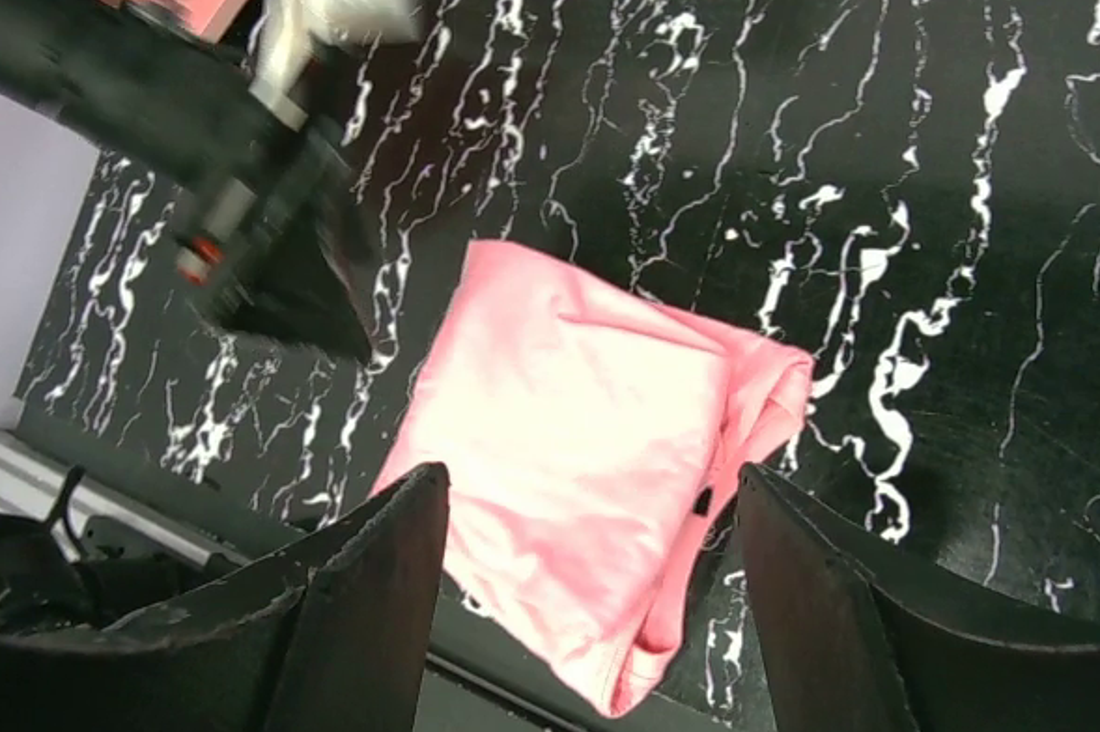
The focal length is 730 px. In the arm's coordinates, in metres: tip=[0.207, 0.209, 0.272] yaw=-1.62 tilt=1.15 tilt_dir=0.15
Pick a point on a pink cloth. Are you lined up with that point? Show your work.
Pink cloth: at (581, 408)
Going straight down, the gripper lands at: (791, 529)
Gap right in the image ≈ -0.101 m
Gap up in the image ≈ 0.066 m
Image right, in the arm's axes = (cos(yaw), sin(yaw)) = (cos(-1.62), sin(-1.62)) = (-0.049, -0.999)
Image up, in the arm's axes = (-sin(yaw), cos(yaw)) = (0.999, -0.049)
Move = gap right × image right + gap up × image up = -0.101 × (-0.049, -0.999) + 0.066 × (0.999, -0.049) = (0.071, 0.098) m
Target = tip + move = (0.207, 0.209) + (0.071, 0.098) = (0.278, 0.307) m
Distance to move = √(0.071² + 0.098²) = 0.121 m
Lined up (within 0.02 m)? 0.121 ≥ 0.02, so no
